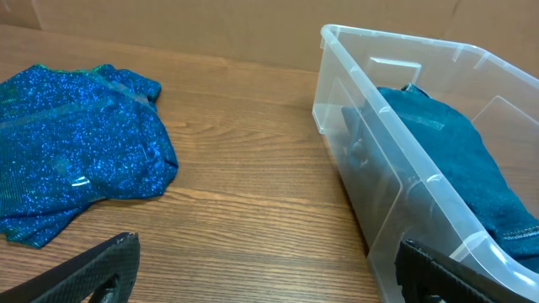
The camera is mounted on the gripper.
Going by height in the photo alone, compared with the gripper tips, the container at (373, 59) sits higher.
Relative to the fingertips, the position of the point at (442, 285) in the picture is lower.
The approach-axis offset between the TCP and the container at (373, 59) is 15.0 in.
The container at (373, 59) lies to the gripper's right.
